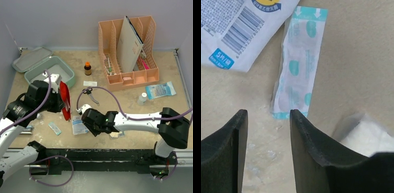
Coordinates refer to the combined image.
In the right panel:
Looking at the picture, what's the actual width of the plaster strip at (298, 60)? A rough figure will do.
My estimate is 3 centimeters.
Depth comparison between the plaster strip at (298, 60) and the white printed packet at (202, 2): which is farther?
The plaster strip is the farther one.
